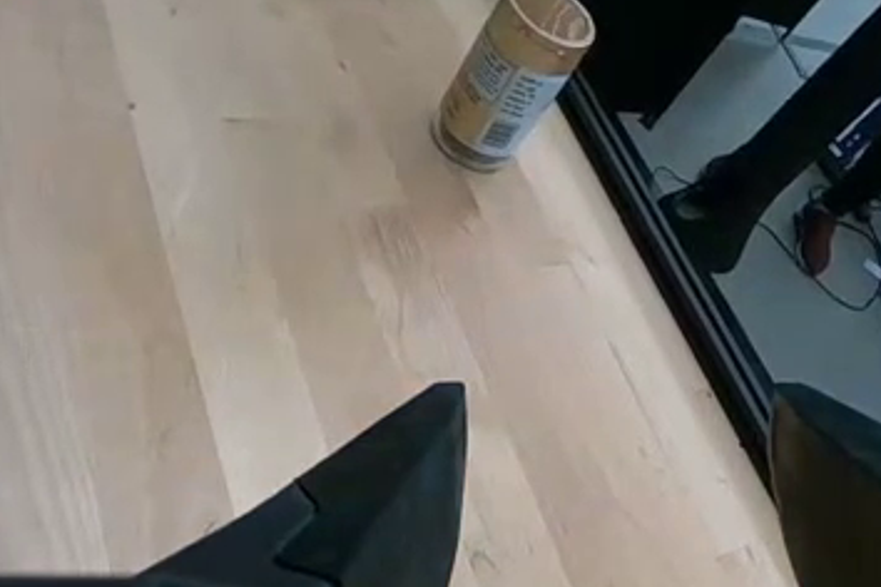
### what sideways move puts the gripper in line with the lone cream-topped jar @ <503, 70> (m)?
left 0.032

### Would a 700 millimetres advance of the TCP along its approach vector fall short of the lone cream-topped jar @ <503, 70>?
no

